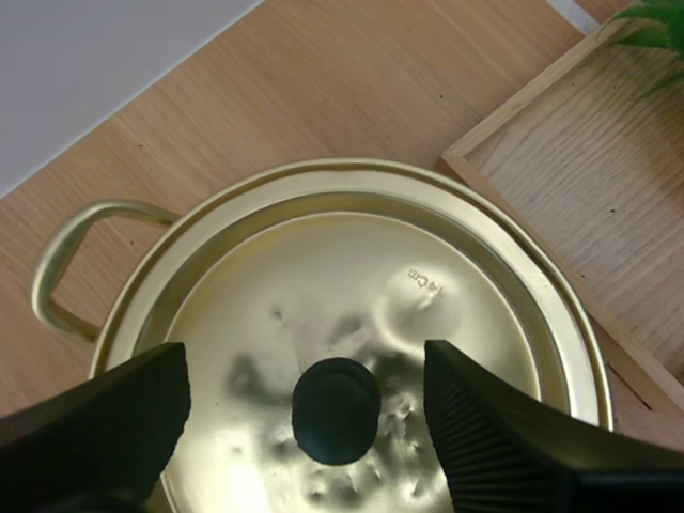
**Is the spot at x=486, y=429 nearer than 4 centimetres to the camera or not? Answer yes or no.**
No

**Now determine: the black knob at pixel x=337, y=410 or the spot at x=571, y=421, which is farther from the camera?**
I'd go with the black knob at pixel x=337, y=410.

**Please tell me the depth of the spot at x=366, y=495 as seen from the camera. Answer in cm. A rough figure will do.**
Roughly 13 centimetres.

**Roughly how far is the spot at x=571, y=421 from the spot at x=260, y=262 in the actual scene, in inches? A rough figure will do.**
It comes to 4 inches.

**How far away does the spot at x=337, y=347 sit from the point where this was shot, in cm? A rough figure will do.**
14 centimetres from the camera.

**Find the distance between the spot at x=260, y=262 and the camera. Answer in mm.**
Maybe 149 millimetres.

